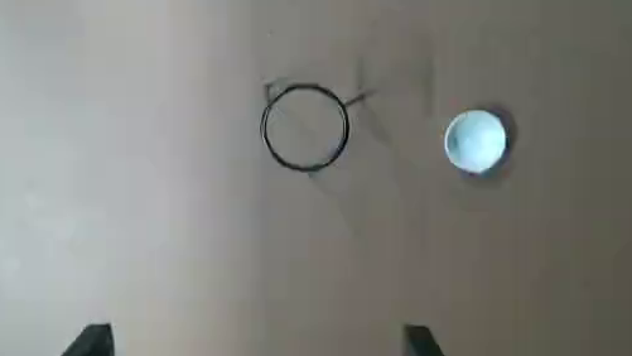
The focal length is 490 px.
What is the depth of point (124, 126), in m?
0.592
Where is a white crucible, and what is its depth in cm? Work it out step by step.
Position in the image: (473, 139)
Endpoints: (444, 142), (507, 142)
Size in the image = 507 - 444 = 63 px
True size ≈ 6.7 cm
Distance from the camera = focal length * true size / size in the image = 490 * 6.7 / 63 = 52.1 cm
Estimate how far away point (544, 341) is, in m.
0.587
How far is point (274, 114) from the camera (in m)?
0.575
